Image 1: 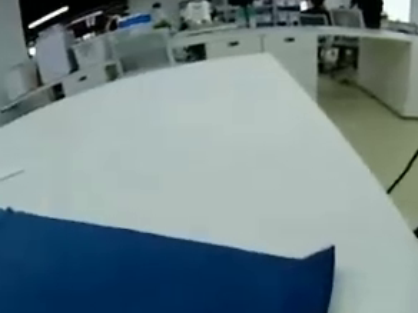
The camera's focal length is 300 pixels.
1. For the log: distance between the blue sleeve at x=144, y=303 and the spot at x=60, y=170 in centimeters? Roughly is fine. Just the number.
28
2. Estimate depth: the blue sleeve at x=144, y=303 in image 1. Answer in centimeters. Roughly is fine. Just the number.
16
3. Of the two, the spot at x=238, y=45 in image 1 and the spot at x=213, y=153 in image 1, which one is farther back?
spot at x=238, y=45 in image 1
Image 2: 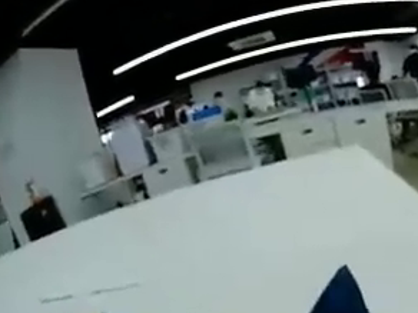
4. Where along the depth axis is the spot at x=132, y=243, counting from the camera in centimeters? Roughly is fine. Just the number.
62
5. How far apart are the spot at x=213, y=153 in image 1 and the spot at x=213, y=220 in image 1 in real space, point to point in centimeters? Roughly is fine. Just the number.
11
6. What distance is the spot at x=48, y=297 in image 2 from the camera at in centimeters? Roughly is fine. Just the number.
51
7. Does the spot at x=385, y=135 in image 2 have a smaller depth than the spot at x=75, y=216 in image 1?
no
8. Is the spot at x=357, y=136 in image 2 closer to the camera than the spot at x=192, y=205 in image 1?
no
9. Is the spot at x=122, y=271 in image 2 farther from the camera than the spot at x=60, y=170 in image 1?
yes
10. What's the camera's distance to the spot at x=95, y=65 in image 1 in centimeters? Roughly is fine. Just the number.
222
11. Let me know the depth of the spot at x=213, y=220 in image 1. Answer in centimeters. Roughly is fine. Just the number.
22
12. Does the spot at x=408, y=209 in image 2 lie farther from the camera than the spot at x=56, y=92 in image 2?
no
